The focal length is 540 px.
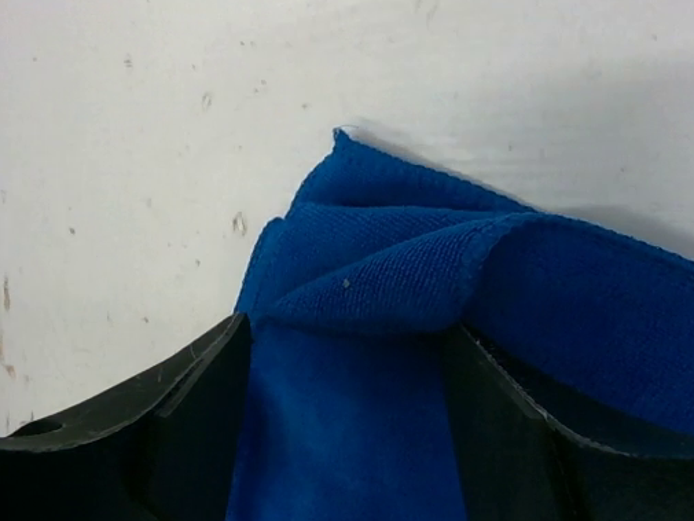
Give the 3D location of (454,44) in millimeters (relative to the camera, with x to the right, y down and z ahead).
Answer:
(30, -59, 149)

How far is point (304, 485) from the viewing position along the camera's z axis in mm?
165

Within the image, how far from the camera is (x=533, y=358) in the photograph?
5.36 inches

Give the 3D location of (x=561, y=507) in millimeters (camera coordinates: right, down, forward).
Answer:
(26, 30, 66)

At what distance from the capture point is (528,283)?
0.135 meters

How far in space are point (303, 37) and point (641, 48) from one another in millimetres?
97

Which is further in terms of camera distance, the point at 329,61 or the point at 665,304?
the point at 329,61

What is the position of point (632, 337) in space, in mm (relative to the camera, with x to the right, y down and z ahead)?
(68, 18, 127)

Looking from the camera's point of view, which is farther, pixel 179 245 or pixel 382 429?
pixel 179 245

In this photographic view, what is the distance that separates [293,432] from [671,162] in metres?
0.128

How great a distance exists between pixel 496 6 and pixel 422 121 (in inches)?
1.39

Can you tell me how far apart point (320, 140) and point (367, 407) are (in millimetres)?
84

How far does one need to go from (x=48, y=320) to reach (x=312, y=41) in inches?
7.43

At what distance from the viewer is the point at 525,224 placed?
134mm

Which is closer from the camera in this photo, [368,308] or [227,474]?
[227,474]

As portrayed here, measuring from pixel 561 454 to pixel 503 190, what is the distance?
0.094 meters

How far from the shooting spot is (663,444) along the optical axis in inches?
2.51

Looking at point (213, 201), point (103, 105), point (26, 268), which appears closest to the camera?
point (213, 201)

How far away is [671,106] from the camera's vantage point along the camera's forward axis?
0.126 m

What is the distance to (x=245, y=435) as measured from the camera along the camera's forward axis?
175mm

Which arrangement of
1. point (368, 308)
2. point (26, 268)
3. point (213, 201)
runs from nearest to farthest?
point (368, 308) → point (213, 201) → point (26, 268)

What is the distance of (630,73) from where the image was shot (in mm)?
129

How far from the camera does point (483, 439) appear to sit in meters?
0.103
